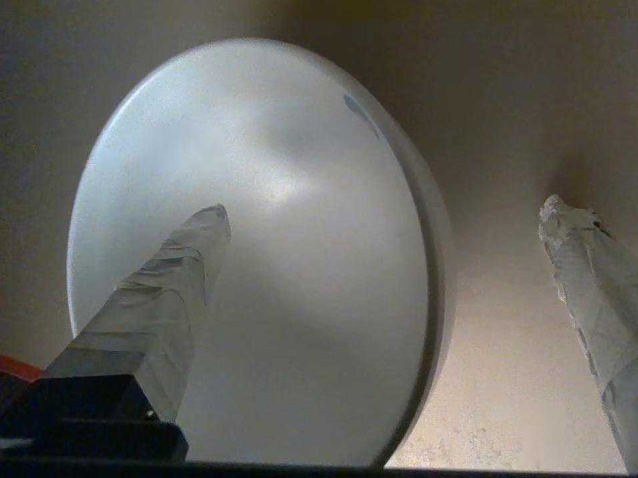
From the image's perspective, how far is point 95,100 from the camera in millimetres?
209

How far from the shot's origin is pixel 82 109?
0.214 m

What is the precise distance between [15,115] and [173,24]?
0.395ft

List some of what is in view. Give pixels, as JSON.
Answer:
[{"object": "white dish", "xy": [298, 219]}, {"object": "brown shelf", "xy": [525, 372]}]

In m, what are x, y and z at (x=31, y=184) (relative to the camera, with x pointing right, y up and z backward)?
(-0.152, 0.029, -0.239)

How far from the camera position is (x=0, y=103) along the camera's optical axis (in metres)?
0.250

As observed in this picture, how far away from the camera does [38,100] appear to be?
23.2 centimetres

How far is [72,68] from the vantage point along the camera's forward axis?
0.216 metres

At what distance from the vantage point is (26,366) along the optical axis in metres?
0.251

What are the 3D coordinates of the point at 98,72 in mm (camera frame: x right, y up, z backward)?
(-103, 78, -207)

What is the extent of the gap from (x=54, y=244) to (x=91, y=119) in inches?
2.75

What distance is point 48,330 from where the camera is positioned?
0.239m

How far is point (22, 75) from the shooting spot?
0.238 metres
